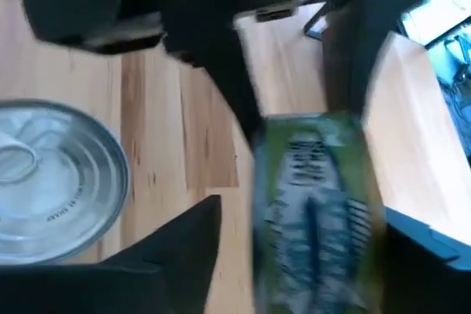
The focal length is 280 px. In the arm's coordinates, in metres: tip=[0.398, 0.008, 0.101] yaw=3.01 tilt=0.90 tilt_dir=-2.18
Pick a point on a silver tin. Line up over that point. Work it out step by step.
Silver tin: pixel (53, 166)
Going straight down, the gripper lands at: (289, 205)
Gap right in the picture: about -0.089 m
Gap up in the picture: about 0.027 m
Picture right, in the arm's axes = (cos(yaw), sin(yaw)) = (cos(3.01), sin(3.01)) = (-0.991, 0.131)
Picture up, in the arm's axes = (-sin(yaw), cos(yaw)) = (-0.131, -0.991)
Move = gap right * picture right + gap up * picture up = -0.089 * (-0.991, 0.131) + 0.027 * (-0.131, -0.991) = (0.085, -0.038) m
New position = tip + move = (0.398, 0.008) + (0.085, -0.038) = (0.483, -0.030) m
Distance to move = sqrt(0.085^2 + (-0.038)^2) = 0.093 m
Lined up before moving (within 0.02 m)? 0.093 >= 0.02, so no
